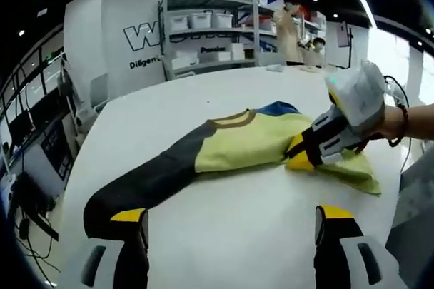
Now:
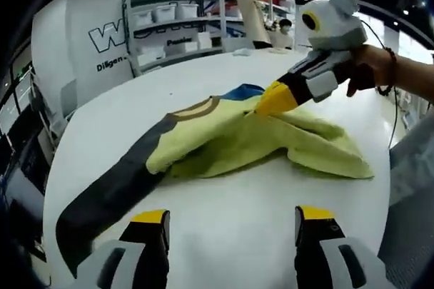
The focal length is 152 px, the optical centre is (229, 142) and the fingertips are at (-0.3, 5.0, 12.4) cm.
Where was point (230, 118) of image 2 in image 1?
[265, 131]
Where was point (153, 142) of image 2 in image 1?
[196, 144]
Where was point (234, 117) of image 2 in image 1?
[269, 131]
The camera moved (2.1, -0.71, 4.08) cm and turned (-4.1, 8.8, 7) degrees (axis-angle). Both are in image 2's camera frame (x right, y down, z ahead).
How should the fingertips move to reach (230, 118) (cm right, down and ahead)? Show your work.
Same point in image 1: (265, 131)
Lens distortion: too large to triangulate
Depth: about 18.1 cm
Right of the camera = (x - centre x) * depth / focal length = (230 - 229) * 18.1 / 152 = 0.1 cm
Down from the camera = (y - centre y) * depth / focal length = (118 - 142) * 18.1 / 152 = -2.9 cm
From the fingertips = (right, down, depth) - fingertips = (0.1, -2.9, 18.1) - (-0.3, 5.0, 12.4) = (0.4, -7.9, 5.7) cm
Between the fingers? no
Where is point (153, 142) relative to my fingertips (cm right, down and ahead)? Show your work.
Same point in image 1: (196, 144)
Lens distortion: too large to triangulate
Depth: about 24.8 cm
Right of the camera: about -13.6 cm
Down from the camera: about 0.0 cm
From the fingertips = (right, down, depth) - fingertips = (-13.6, 0.0, 24.8) - (-0.3, 5.0, 12.4) = (-13.3, -5.0, 12.4) cm
Between the fingers? no
